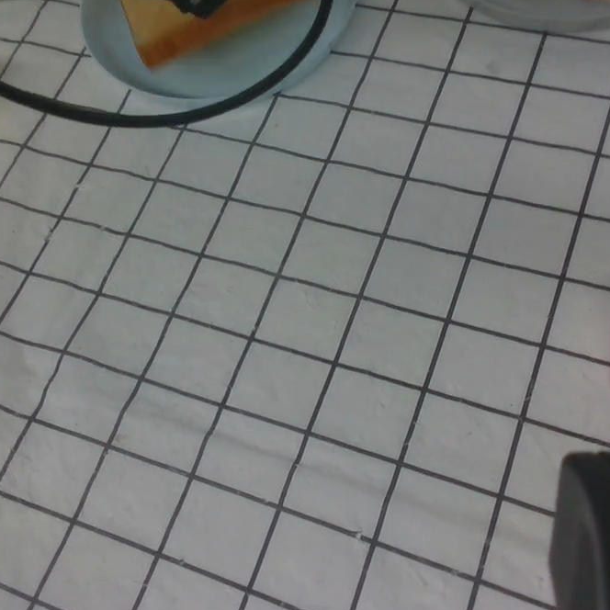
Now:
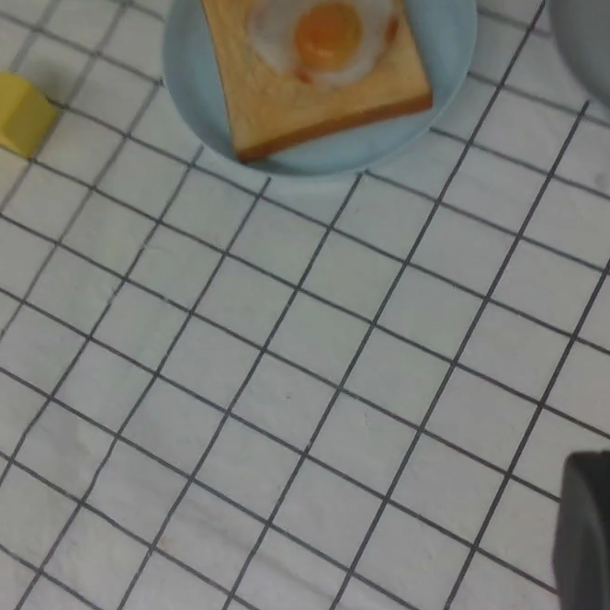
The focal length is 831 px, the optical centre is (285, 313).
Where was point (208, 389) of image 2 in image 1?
[151, 297]
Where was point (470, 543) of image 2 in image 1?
[420, 386]
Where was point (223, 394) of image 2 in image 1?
[166, 299]
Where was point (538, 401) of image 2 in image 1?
[466, 254]
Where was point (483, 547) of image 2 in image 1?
[433, 388]
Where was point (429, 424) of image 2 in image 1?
[367, 291]
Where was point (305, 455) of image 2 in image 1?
[251, 339]
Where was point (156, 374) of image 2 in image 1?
[98, 293]
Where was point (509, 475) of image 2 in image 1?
[448, 321]
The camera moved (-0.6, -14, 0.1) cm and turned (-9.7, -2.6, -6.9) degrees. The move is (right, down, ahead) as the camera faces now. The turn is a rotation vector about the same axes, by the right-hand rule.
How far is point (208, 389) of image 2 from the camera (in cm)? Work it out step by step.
Match in image 1: (151, 297)
Lens distortion: small
Corrected for the turn = (151, 297) rotated by (9.7, 2.6, 6.9) degrees = (199, 141)
Disparity in y = 141 - 389 = -248 px
Pixels from centre = 141 - 313 = -172 px
Depth = (focal length * move down - pixels from centre * move ahead) / disparity = (831 * (-14) - (-172) * 0.1) / (-248) = (-11634 - (-17.2)) / (-248) = -11616.8 / (-248) = 46.8 cm
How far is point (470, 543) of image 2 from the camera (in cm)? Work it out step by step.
Match in image 1: (420, 386)
Lens distortion: small
Corrected for the turn = (420, 386) rotated by (9.7, 2.6, 6.9) degrees = (457, 263)
Disparity in y = 263 - 543 = -280 px
Pixels from centre = 263 - 313 = -50 px
Depth = (focal length * move down - pixels from centre * move ahead) / disparity = (831 * (-14) - (-50) * 0.1) / (-280) = (-11634 - (-5)) / (-280) = -11629 / (-280) = 41.5 cm
